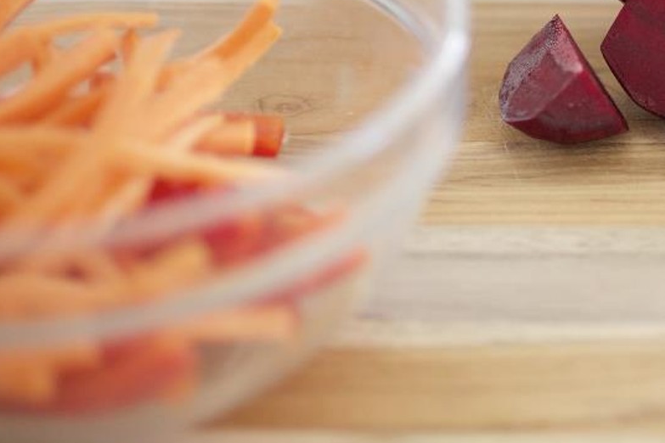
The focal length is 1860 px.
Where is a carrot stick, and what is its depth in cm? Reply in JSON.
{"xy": [190, 165], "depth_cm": 46.6}
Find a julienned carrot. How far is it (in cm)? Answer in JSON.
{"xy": [242, 324], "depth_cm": 44.0}
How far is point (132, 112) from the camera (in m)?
0.484
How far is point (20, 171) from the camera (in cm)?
46.9
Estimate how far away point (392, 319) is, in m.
0.515
